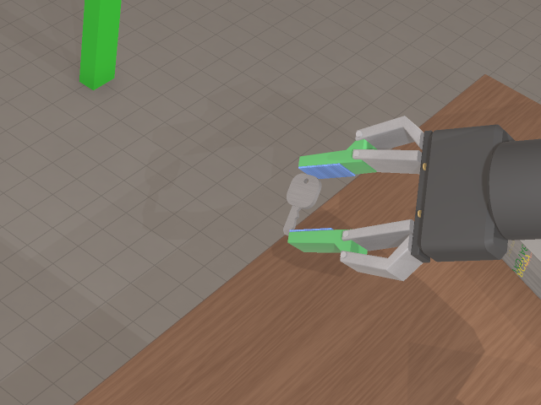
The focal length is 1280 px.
true distance pixel <488, 212> to the key at pixel <301, 197>: 16 centimeters.
farther object (pixel <522, 261> | pixel <488, 212>): Pixel <522, 261>.
pixel <180, 261> → pixel <10, 278> length: 27 centimeters.
line length pixel <537, 132> to pixel <522, 261>: 23 centimeters.
